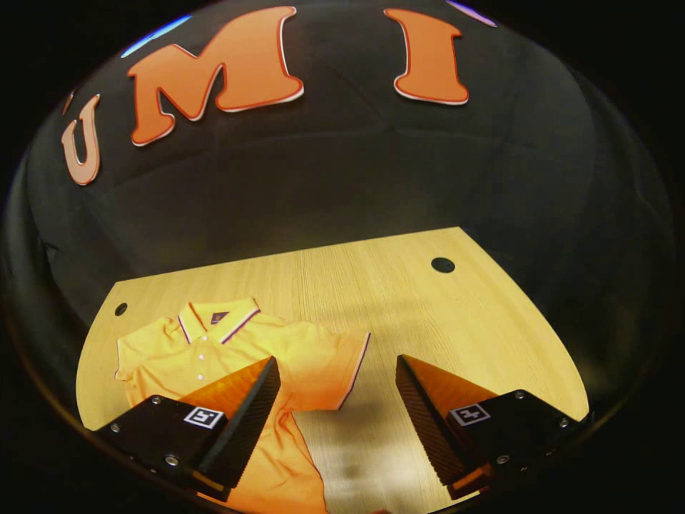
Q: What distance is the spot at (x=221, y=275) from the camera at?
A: 49.5cm
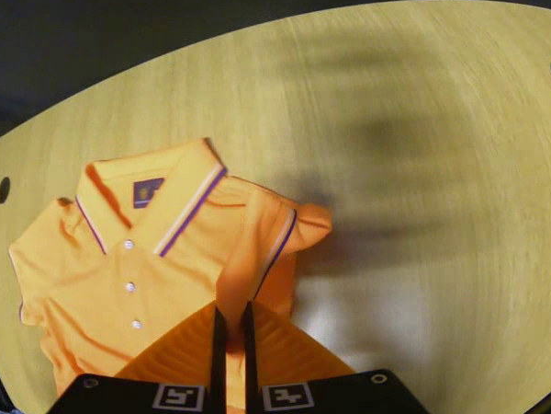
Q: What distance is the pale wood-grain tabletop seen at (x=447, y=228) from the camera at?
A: 19.9cm
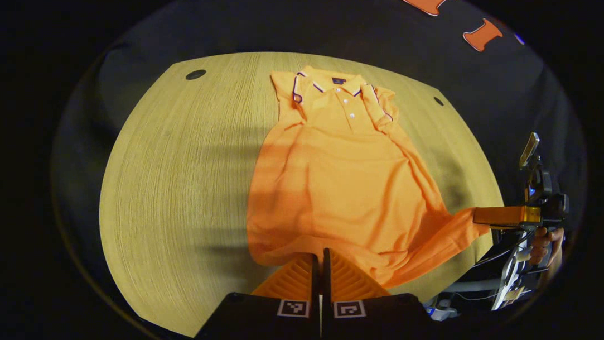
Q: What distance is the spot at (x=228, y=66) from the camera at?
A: 38.7cm
